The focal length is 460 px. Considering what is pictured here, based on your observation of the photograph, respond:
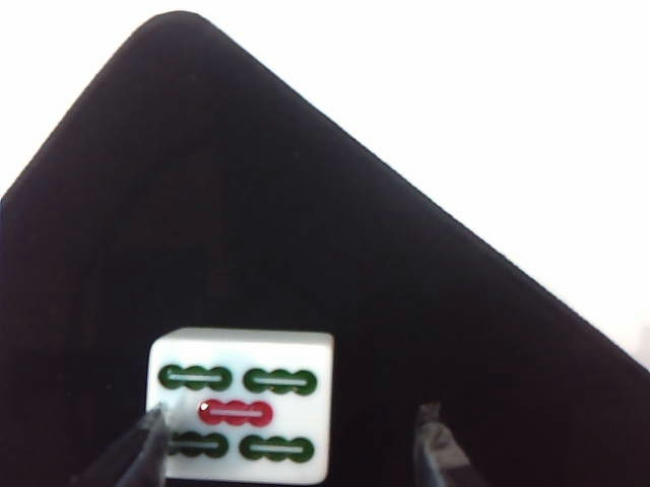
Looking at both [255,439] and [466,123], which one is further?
[466,123]

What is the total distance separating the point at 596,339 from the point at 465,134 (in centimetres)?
6.7

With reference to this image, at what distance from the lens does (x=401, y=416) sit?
12.7 centimetres

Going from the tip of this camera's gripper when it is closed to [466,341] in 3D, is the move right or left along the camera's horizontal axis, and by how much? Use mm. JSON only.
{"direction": "right", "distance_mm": 46}

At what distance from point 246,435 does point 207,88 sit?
9.2 cm

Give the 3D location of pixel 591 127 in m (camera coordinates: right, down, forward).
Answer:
(0.072, -0.033, 0.129)

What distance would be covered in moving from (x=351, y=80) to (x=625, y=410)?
11.8 cm

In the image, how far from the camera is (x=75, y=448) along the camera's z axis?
5.07 inches

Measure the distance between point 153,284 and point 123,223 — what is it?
0.063ft

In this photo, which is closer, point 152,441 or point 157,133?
point 152,441

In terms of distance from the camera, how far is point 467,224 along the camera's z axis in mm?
129

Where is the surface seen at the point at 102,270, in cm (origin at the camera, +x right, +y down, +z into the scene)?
(-6.5, 0.7, 13.0)

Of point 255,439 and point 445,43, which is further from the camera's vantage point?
point 445,43

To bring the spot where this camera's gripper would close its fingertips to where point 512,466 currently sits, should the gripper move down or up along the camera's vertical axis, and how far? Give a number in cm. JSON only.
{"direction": "down", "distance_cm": 2.2}

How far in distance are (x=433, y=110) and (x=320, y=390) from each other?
0.082 m

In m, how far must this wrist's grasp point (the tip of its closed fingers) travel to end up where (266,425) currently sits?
0.013

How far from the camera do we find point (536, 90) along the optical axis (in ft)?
0.426

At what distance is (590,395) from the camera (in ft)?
0.414

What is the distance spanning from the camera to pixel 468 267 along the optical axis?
0.418 feet

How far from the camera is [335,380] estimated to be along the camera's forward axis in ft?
0.418

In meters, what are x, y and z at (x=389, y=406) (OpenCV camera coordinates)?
(0.015, 0.045, 0.127)

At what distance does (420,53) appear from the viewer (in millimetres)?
131

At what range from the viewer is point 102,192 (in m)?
0.130

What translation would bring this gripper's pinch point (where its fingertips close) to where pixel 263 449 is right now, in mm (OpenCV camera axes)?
(-7, 9, 11)

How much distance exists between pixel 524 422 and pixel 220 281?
0.301 feet
